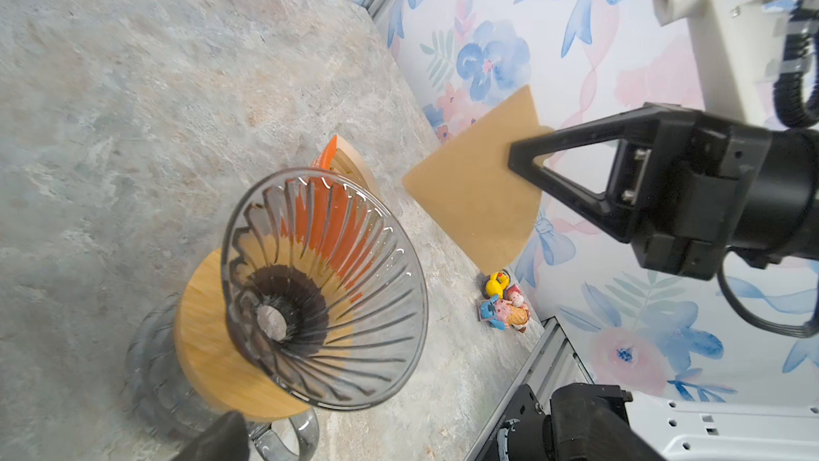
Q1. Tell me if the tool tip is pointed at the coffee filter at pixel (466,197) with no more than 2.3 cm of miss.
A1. no

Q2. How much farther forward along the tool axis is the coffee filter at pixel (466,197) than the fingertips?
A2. Approximately 6.5 in.

